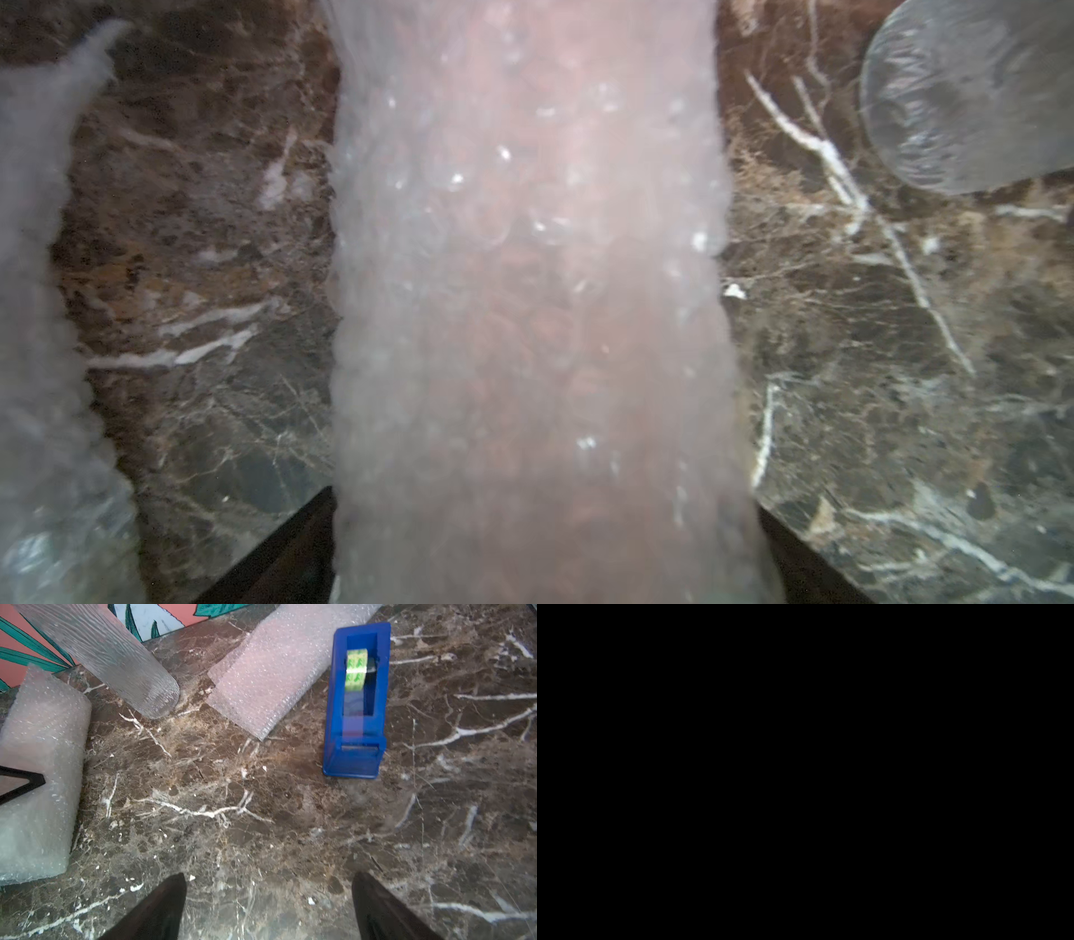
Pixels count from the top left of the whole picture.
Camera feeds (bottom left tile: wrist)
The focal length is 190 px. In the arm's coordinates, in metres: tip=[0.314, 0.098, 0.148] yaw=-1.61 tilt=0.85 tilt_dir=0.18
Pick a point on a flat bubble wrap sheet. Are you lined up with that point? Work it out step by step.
Flat bubble wrap sheet: pixel (279, 677)
Spot straight below the gripper: (294, 866)
Gap right in the image ≈ -0.012 m
Gap up in the image ≈ 0.253 m
Image right, in the arm's axes = (cos(yaw), sin(yaw)) = (cos(-1.61), sin(-1.61)) = (-0.039, -0.999)
Image up, in the arm's axes = (-sin(yaw), cos(yaw)) = (0.999, -0.039)
Move = gap right × image right + gap up × image up = -0.012 × (-0.039, -0.999) + 0.253 × (0.999, -0.039) = (0.253, 0.002) m
New position = tip + move = (0.314, 0.098) + (0.253, 0.002) = (0.567, 0.100) m
Distance to move = √(0.253² + 0.002²) = 0.253 m
Lined up (within 0.02 m)? 0.253 ≥ 0.02, so no
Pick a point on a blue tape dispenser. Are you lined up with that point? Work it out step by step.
Blue tape dispenser: pixel (357, 706)
Spot straight below the gripper: (294, 866)
Gap right in the image ≈ 0.078 m
Gap up in the image ≈ 0.148 m
Image right, in the arm's axes = (cos(yaw), sin(yaw)) = (cos(-1.61), sin(-1.61)) = (-0.039, -0.999)
Image up, in the arm's axes = (-sin(yaw), cos(yaw)) = (0.999, -0.039)
Move = gap right × image right + gap up × image up = 0.078 × (-0.039, -0.999) + 0.148 × (0.999, -0.039) = (0.145, -0.084) m
New position = tip + move = (0.314, 0.098) + (0.145, -0.084) = (0.459, 0.014) m
Distance to move = √(0.145² + (-0.084)²) = 0.168 m
Lined up (within 0.02 m)? 0.168 ≥ 0.02, so no
